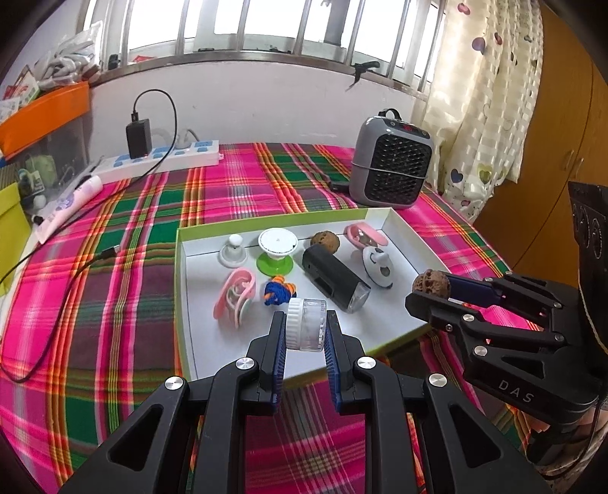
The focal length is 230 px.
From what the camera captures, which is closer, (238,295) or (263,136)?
(238,295)

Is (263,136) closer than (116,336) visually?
No

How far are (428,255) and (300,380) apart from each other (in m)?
0.18

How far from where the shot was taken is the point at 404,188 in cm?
30.3

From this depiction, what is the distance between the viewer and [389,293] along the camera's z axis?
0.22 metres

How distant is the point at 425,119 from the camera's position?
547 mm

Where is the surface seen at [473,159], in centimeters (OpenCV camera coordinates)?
(56.1, -32.9, 57.2)

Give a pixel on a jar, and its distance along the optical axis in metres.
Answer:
[306, 323], 0.107 metres

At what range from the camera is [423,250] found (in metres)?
0.23

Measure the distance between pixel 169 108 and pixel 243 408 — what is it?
582 millimetres

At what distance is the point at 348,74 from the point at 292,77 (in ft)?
0.49

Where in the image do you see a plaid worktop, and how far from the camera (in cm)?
(114, 236), 21.0 cm

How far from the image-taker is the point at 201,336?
0.511 feet

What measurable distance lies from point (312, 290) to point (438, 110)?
2.298 feet

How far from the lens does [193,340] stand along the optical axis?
15.2 cm

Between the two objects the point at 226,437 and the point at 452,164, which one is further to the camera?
the point at 452,164

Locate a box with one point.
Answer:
(182, 304)

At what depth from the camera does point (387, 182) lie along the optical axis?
0.29m

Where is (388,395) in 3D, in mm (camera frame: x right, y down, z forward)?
(26, 43, 61)

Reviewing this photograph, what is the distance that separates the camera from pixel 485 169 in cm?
60.3
